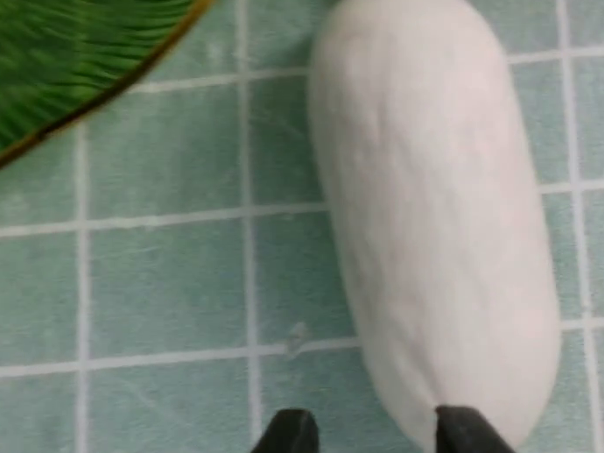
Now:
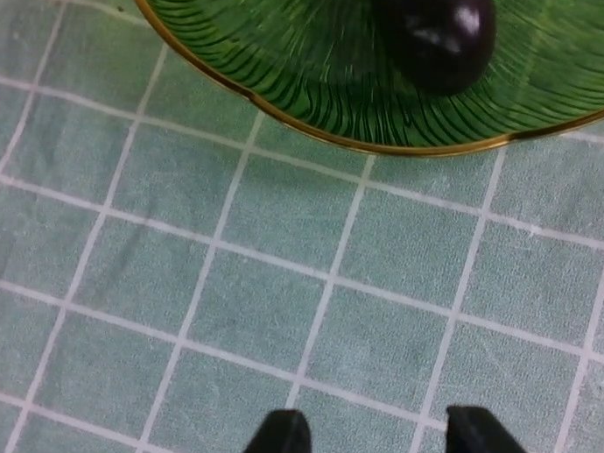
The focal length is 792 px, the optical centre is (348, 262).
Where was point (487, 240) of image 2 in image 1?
[97, 256]
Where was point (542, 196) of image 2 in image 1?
[148, 177]
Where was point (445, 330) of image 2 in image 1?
[78, 389]
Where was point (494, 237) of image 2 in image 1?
[105, 250]
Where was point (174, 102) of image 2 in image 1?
out of view
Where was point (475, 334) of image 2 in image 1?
[117, 379]
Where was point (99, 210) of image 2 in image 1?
out of view
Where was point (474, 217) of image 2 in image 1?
[71, 234]
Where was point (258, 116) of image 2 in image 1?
out of view
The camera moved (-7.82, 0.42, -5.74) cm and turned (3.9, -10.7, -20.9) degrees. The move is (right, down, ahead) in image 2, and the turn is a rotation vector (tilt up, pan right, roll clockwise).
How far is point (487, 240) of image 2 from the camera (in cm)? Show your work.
Match in image 1: (97, 256)
Lens distortion: small
With the camera's turn undone = (97, 256) rotated by (-3.9, 10.7, 20.9) degrees = (258, 249)
Shift in x = 258 − 487 = -229 px
Pixels from centre = 258 − 348 = -90 px
Depth = (focal length × move right − pixels from centre × move ahead) / shift = (792 × (-7.82) − (-90) × (-5.74)) / (-229) = (-6193.44 − 516.6) / (-229) = -6710.04 / (-229) = 29.3 cm
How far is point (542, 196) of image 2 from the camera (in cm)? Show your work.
Match in image 1: (148, 177)
Lens distortion: small
With the camera's turn undone = (148, 177) rotated by (-3.9, 10.7, 20.9) degrees = (330, 194)
Shift in x = 330 − 542 = -212 px
Pixels from centre = 330 − 348 = -18 px
Depth = (focal length × move right − pixels from centre × move ahead) / shift = (792 × (-7.82) − (-18) × (-5.74)) / (-212) = (-6193.44 − 103.32) / (-212) = -6296.76 / (-212) = 29.7 cm
